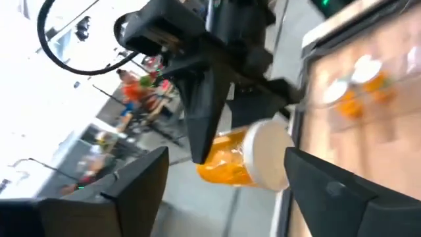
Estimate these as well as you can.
Quick one: depth of the point at (309, 67)? Answer: 2.1 feet
the point at (177, 158) further than 16 feet from cam Answer: no
depth of the white cap at (270, 157) Answer: 0.4 feet
Which is further off, the point at (137, 37) or the point at (180, 129)? Answer: the point at (180, 129)
What's the camera depth reading for the point at (57, 182)? Answer: 10.5 feet
